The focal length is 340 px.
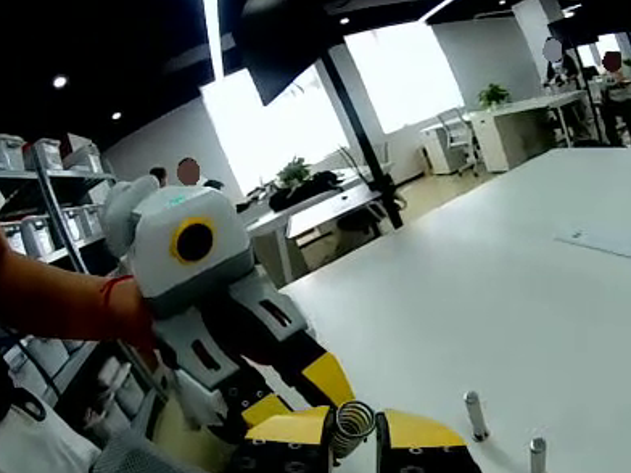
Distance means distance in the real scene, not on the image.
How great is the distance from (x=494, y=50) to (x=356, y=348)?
645.3 centimetres

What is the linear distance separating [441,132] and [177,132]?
3687 mm

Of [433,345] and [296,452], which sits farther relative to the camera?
[433,345]

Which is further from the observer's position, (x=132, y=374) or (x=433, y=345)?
(x=132, y=374)

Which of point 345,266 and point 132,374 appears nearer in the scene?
point 345,266

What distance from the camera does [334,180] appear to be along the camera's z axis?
8.132 ft

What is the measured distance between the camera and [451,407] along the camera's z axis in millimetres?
295

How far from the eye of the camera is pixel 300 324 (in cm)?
18.8

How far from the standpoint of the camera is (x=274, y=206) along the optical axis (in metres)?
2.476

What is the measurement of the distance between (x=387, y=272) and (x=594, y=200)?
1.569ft

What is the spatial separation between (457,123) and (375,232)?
253.6 centimetres

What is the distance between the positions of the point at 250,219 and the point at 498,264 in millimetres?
2312

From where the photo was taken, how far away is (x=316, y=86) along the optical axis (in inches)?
178.08

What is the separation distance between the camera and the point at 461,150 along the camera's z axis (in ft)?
14.477

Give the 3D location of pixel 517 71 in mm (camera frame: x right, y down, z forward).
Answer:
(3639, -3114, 4968)

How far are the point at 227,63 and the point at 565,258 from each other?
4.732 metres

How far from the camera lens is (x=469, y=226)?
0.710m

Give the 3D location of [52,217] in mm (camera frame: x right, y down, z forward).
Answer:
(-1619, -129, 1636)

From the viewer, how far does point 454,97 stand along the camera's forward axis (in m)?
4.939

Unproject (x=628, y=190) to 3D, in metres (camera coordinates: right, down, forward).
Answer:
(0.653, -0.107, 0.490)

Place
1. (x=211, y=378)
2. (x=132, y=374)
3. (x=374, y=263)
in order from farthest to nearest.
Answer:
(x=132, y=374)
(x=374, y=263)
(x=211, y=378)

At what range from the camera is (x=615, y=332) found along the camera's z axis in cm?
25.3

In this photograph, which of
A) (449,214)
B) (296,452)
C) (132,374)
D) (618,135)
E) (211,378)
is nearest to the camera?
(296,452)
